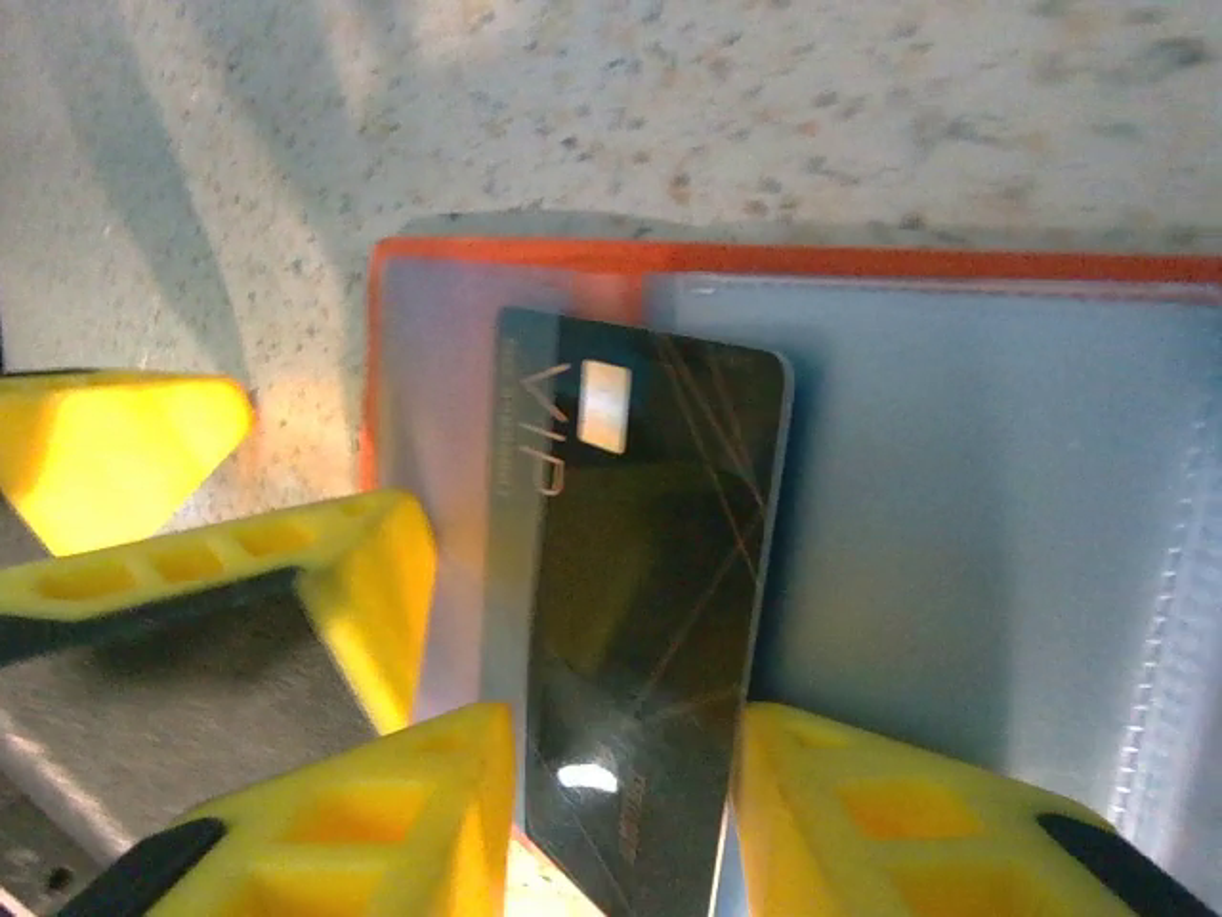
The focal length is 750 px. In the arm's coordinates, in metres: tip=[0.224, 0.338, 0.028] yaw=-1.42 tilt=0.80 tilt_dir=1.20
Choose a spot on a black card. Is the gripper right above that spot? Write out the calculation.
Black card: at (631, 574)
Spot straight below the gripper: (682, 713)
Offset right in the image ≈ -0.009 m
Offset up in the image ≈ 0.018 m
Image right, in the arm's axes = (cos(yaw), sin(yaw)) = (cos(-1.42), sin(-1.42)) = (0.150, -0.989)
Image up, in the arm's axes = (-sin(yaw), cos(yaw)) = (0.989, 0.150)
Move = offset right × image right + offset up × image up = -0.009 × (0.150, -0.989) + 0.018 × (0.989, 0.150) = (0.016, 0.012) m
Target = tip + move = (0.224, 0.338) + (0.016, 0.012) = (0.240, 0.350) m
Distance to move = √(0.016² + 0.012²) = 0.02000 m
Lined up (within 0.02 m)? 0.02000 ≥ 0.02, so no
